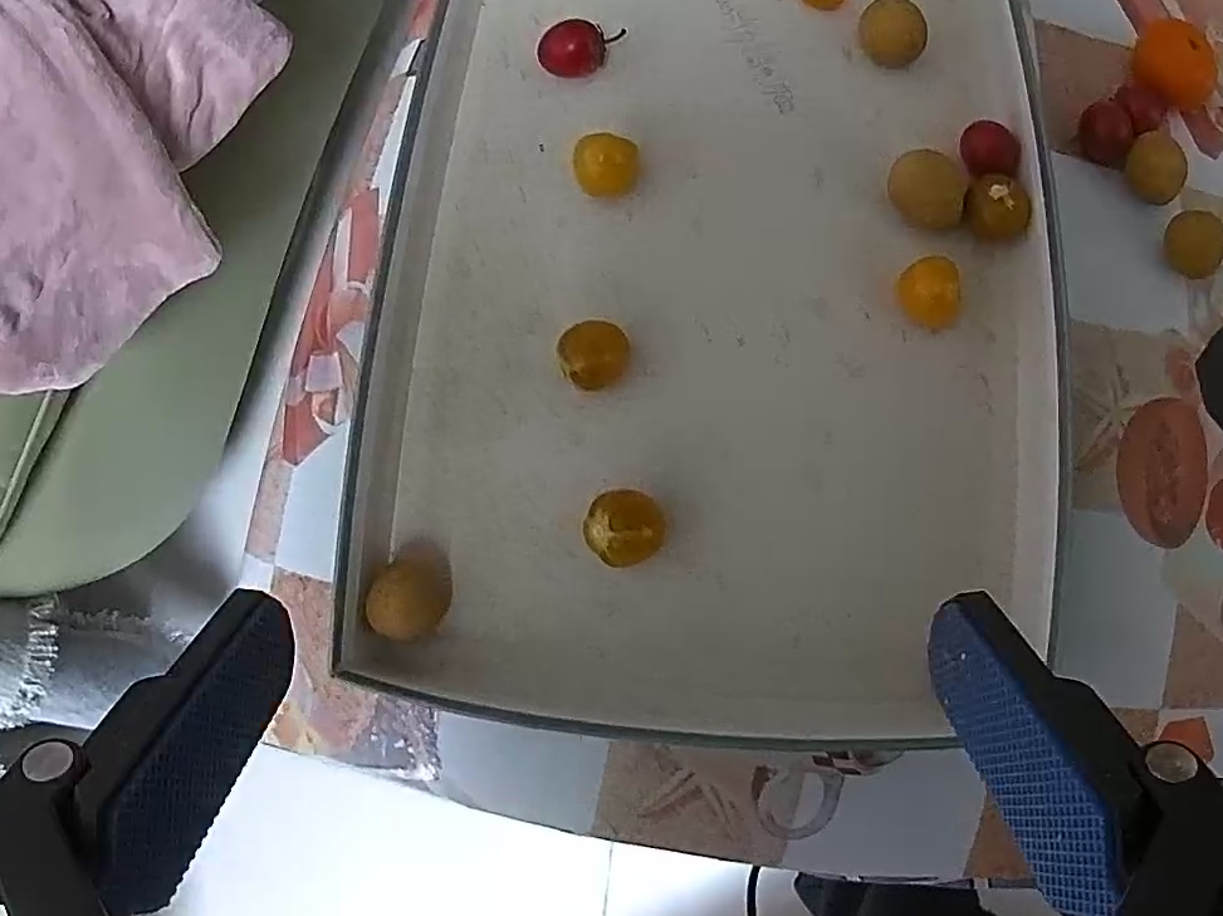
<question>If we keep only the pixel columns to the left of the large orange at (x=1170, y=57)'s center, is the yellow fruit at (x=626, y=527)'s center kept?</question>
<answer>Yes.</answer>
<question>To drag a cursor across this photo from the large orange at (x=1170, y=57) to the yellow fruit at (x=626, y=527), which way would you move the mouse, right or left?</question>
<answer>Left.</answer>
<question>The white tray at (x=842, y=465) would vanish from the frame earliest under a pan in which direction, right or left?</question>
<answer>Left.</answer>
